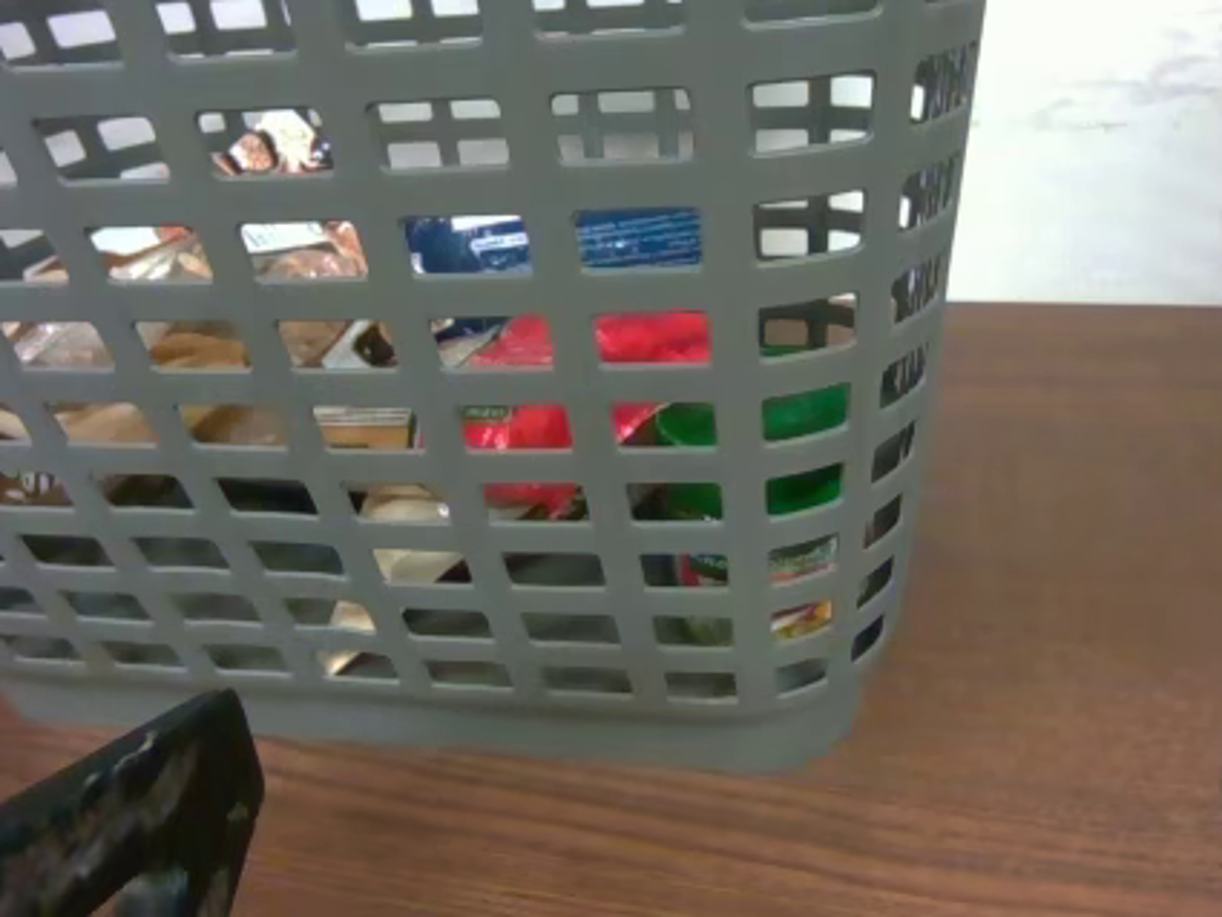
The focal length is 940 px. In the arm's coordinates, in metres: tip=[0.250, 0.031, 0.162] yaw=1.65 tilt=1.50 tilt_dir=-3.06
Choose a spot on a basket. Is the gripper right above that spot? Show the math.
Basket: pixel (680, 58)
Where the gripper would land: below the picture
Error right in the picture ~ -0.011 m
Error up in the picture ~ 0.107 m
Picture right, in the arm's axes = (cos(yaw), sin(yaw)) = (cos(1.65), sin(1.65)) = (-0.079, 0.997)
Picture up, in the arm's axes = (-sin(yaw), cos(yaw)) = (-0.997, -0.079)
Move = error right * picture right + error up * picture up = -0.011 * (-0.079, 0.997) + 0.107 * (-0.997, -0.079) = (-0.106, -0.019) m
Goal = tip + move = (0.250, 0.031) + (-0.106, -0.019) = (0.144, 0.012) m
Length of the move = sqrt((-0.106)**2 + (-0.019)**2) = 0.108 m
Lined up (within 0.02 m)? 0.108 >= 0.02, so no
